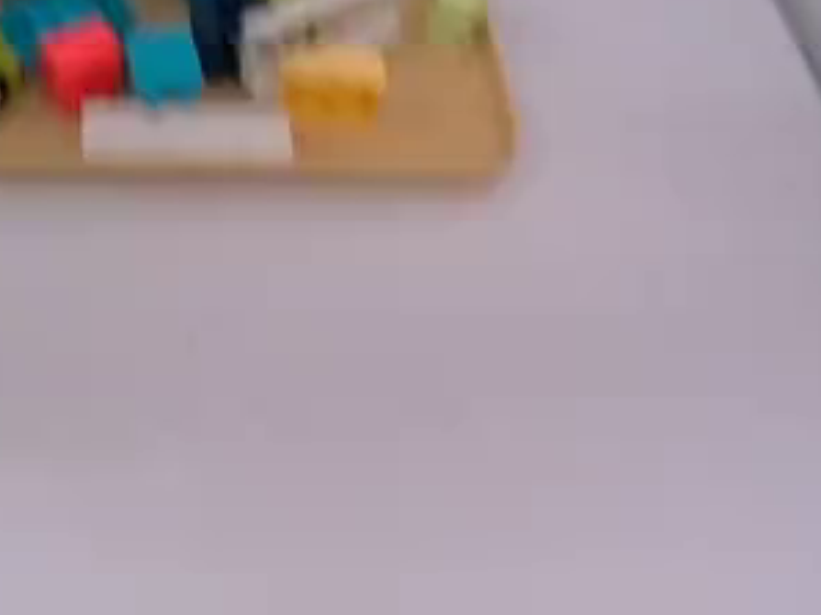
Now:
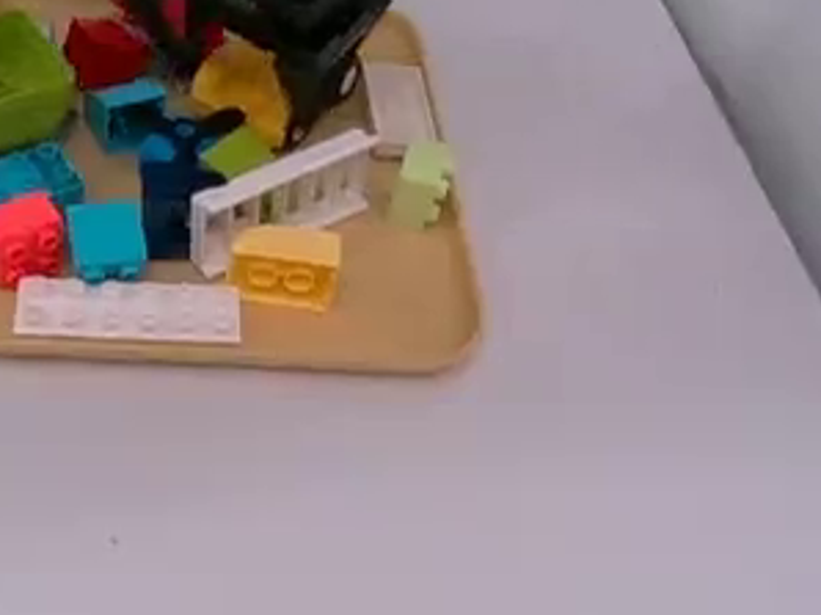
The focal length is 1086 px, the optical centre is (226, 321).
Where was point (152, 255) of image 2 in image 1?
[207, 78]
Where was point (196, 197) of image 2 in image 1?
[244, 21]
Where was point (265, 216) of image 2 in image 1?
[311, 38]
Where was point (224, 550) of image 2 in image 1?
[289, 347]
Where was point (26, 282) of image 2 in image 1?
[90, 107]
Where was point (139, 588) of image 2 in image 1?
[215, 382]
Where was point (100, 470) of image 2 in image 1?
[171, 279]
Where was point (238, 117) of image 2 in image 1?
out of view
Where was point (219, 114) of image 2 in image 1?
out of view
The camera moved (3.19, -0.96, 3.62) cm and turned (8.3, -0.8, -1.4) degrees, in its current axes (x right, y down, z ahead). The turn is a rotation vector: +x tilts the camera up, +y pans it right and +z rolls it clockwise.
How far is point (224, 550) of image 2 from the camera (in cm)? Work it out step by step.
In image 1: (289, 347)
Lens distortion: small
Corrected for the turn = (289, 347) rotated by (-8.3, 0.8, 1.4) degrees = (303, 508)
Parallax in x = 303 - 224 = 79 px
Pixels from centre = 303 - 226 = 77 px
Depth = (focal length × move right - pixels from centre × move ahead) / parallax = (1086 × 3.19 - 77 × 3.62) / 79 = (3464.34 - 278.74) / 79 = 3185.6 / 79 = 40.3 cm
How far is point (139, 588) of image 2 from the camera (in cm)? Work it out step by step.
In image 1: (215, 382)
Lens distortion: small
Corrected for the turn = (215, 382) rotated by (-8.3, 0.8, 1.4) degrees = (227, 542)
Parallax in x = 227 - 139 = 88 px
Pixels from centre = 227 - 226 = 1 px
Depth = (focal length × move right - pixels from centre × move ahead) / parallax = (1086 × 3.19 - 1 × 3.62) / 88 = (3464.34 - 3.62) / 88 = 3460.72 / 88 = 39.3 cm
